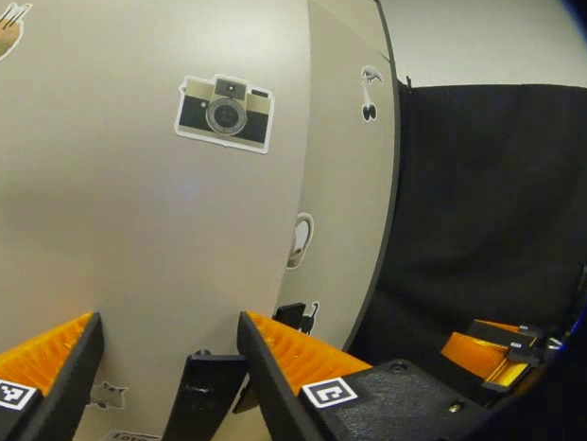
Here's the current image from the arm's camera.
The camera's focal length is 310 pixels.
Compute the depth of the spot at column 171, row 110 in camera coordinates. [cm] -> About 12.8 centimetres.
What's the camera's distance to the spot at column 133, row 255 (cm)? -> About 12.7 centimetres.
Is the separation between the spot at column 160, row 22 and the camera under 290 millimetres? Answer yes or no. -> Yes.
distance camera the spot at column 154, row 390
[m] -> About 0.144 metres.
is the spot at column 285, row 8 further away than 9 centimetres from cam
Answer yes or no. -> Yes.
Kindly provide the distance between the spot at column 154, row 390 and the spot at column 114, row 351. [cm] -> About 4.3 centimetres.
